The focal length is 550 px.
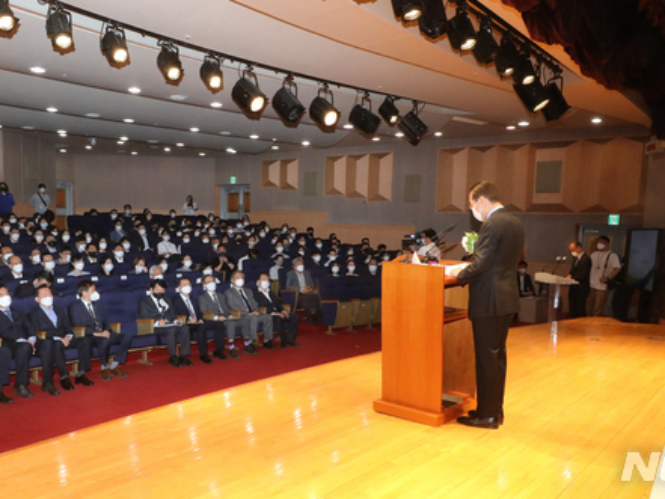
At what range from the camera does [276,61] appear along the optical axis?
6944 millimetres

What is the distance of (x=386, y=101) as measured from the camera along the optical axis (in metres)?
8.39

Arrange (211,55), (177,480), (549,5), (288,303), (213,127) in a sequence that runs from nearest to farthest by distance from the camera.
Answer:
(177,480), (549,5), (211,55), (288,303), (213,127)

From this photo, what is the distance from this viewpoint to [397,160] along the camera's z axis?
16.0 metres

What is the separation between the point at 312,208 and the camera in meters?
18.2

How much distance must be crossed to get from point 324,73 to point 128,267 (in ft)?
13.9

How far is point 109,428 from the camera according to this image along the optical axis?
3515 mm

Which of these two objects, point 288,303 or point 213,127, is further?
point 213,127

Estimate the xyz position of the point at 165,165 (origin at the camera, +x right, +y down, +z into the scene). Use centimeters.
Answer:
(-640, -322, 2081)

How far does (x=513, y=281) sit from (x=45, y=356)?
14.8 ft

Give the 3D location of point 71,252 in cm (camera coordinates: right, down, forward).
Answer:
(-440, 5, 912)

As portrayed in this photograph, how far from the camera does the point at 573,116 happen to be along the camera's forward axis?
1091 cm

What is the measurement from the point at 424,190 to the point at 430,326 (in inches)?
486

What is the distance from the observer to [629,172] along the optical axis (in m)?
11.7

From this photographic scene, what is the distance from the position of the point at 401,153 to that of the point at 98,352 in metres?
11.5

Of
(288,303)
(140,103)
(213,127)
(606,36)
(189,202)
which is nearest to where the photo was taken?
(606,36)

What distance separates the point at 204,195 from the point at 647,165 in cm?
1483

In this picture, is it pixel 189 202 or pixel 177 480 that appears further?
pixel 189 202

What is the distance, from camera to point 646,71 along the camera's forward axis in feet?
22.6

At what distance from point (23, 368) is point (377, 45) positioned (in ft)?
16.2

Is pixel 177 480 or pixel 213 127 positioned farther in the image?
pixel 213 127

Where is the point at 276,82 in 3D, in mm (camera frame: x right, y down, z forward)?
(-888, -2638, 8678)

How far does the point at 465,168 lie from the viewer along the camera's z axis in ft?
47.2
